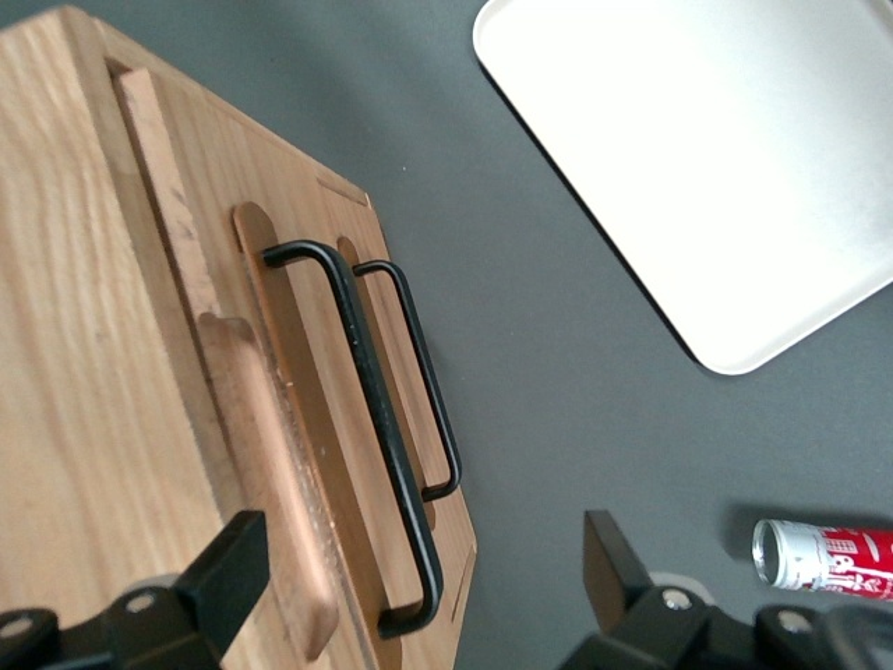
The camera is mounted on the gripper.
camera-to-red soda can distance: 42.3cm
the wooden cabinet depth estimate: 16.5cm
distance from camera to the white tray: 43.7cm
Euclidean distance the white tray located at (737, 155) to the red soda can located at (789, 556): 32.5cm
